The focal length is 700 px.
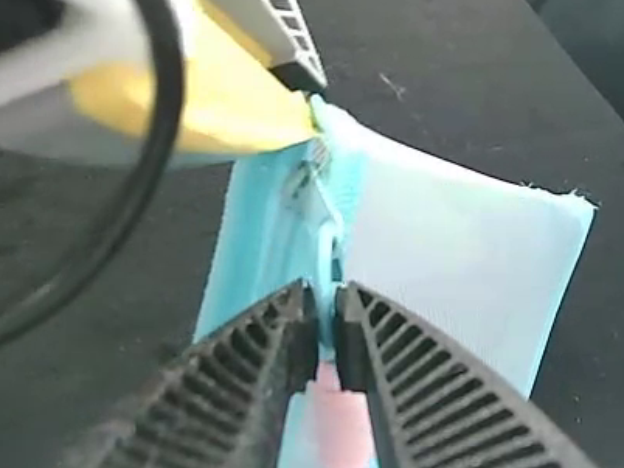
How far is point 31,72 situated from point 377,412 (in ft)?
0.22

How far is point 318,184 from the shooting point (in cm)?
15.7

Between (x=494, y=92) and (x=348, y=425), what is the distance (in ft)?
1.19

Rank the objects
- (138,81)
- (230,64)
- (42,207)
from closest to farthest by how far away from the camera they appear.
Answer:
(138,81)
(230,64)
(42,207)

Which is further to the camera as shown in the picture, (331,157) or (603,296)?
(603,296)

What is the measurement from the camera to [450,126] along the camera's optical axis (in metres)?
0.44

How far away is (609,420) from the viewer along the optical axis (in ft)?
1.13

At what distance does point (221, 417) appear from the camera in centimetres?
9.7

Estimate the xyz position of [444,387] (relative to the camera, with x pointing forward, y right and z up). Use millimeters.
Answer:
(102, 19, -22)

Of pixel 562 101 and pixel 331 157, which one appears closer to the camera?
pixel 331 157

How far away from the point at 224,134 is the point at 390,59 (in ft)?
1.16

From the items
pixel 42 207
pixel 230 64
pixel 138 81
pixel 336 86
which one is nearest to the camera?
pixel 138 81

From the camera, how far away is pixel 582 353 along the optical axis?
0.36 meters

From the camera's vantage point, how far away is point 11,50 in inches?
3.46

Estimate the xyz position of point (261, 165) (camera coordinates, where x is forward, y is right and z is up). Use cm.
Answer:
(16.9, -1.2, 1.6)

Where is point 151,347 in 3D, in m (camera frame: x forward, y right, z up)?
(0.300, -0.065, -0.046)

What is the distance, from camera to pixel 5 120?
9.9 centimetres

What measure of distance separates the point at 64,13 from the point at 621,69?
745 millimetres

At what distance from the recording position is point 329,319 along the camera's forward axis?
5.39 inches

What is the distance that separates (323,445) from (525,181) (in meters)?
0.31

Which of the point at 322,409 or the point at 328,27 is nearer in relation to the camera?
the point at 322,409

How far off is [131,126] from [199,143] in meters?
0.02

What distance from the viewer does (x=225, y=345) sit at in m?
0.11
